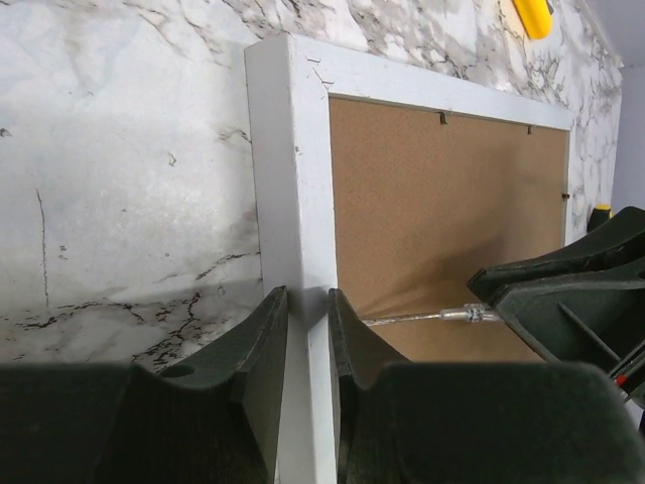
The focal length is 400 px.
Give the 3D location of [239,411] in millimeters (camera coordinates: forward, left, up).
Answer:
(69, 15, -29)

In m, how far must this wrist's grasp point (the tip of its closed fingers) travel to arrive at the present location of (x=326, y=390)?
0.04

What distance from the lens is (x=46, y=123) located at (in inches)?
4.19

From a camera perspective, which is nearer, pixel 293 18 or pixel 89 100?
pixel 89 100

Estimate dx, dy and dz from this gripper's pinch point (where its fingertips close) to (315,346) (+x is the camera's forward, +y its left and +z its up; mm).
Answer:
(1, -3, -19)

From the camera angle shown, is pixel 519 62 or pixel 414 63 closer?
pixel 414 63

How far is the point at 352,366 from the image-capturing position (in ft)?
0.25

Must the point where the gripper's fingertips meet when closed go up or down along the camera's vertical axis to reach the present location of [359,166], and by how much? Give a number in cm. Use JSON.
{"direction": "up", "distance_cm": 5.2}

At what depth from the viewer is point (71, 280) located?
0.373 ft

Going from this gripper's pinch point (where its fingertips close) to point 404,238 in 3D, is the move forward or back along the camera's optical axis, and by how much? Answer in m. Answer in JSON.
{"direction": "forward", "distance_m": 0.046}

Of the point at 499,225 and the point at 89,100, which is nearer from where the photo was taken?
the point at 89,100

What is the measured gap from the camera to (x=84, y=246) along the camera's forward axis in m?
0.12

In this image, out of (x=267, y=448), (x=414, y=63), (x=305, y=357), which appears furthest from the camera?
(x=414, y=63)

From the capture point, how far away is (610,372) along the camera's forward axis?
0.20m

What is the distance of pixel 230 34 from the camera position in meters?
0.14

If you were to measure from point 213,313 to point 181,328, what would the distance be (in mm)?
13

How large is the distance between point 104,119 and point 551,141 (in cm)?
34.6

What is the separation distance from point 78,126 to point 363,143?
0.10 metres

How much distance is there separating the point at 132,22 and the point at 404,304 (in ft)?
0.53

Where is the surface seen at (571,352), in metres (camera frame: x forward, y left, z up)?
(0.203, -0.128, -0.055)

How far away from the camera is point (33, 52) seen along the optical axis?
0.338 ft

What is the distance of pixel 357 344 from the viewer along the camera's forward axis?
0.09 metres

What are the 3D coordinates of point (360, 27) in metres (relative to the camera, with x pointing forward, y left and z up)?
(0.189, -0.017, 0.105)

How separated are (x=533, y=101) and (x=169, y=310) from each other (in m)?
0.29

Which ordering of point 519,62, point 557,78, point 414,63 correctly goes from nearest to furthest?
point 414,63
point 519,62
point 557,78

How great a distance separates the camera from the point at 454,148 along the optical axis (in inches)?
8.66

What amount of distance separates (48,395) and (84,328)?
0.325 feet
